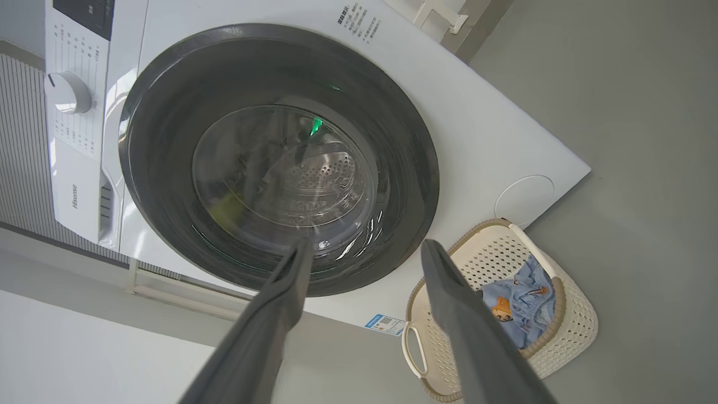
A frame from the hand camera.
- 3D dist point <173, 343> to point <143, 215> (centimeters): 124.0
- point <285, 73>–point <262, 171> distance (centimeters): 20.2
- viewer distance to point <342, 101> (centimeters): 33.5
